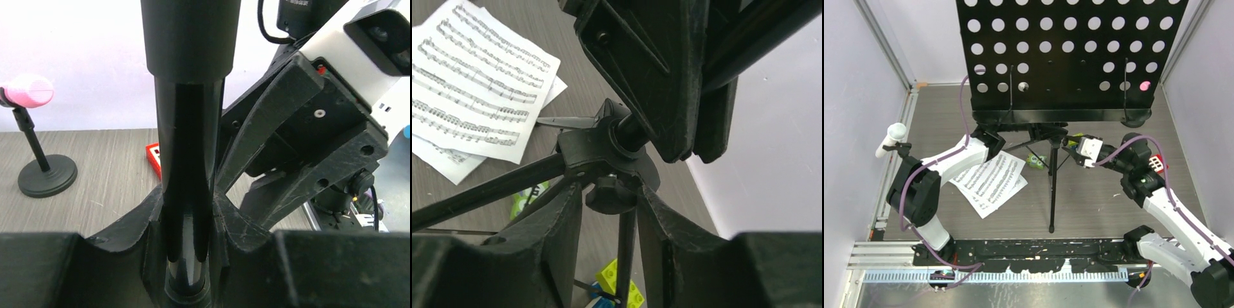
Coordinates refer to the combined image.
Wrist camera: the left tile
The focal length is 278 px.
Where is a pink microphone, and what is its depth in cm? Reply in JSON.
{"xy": [22, 91], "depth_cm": 36.2}
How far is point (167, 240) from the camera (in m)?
0.12
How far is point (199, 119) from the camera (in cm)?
8.3
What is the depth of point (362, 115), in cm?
16.1
